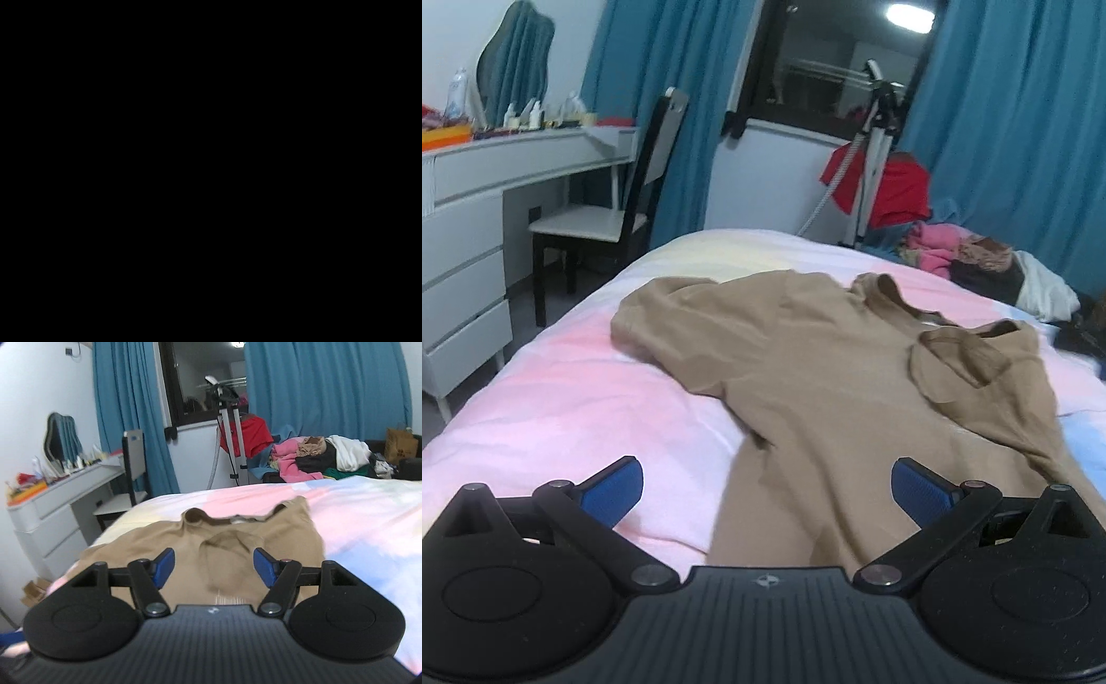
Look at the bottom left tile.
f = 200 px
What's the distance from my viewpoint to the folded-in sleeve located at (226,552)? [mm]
It's about 339 millimeters away.

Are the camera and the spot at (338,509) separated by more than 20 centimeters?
yes

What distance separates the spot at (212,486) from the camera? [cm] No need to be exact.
Estimated at 175 centimeters.

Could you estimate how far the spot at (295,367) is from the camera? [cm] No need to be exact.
Somewhere near 112 centimeters.

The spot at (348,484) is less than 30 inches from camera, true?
yes

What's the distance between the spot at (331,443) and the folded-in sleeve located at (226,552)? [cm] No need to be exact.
It's about 112 centimeters.

